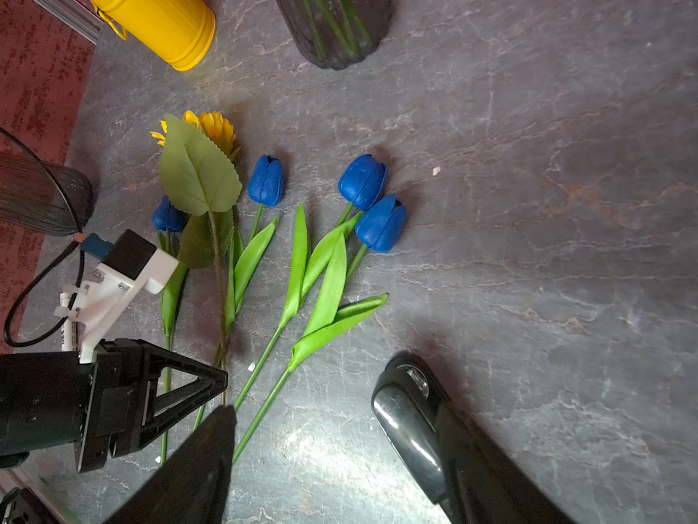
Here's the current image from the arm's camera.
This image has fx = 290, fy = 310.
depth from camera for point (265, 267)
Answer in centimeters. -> Approximately 29.9 centimeters.
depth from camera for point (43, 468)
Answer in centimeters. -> Approximately 39.2 centimeters.
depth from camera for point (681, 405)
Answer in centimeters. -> Approximately 17.8 centimeters.
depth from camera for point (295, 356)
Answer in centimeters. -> Approximately 25.9 centimeters.
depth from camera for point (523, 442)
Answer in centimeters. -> Approximately 20.1 centimeters.
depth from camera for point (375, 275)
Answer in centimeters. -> Approximately 25.5 centimeters.
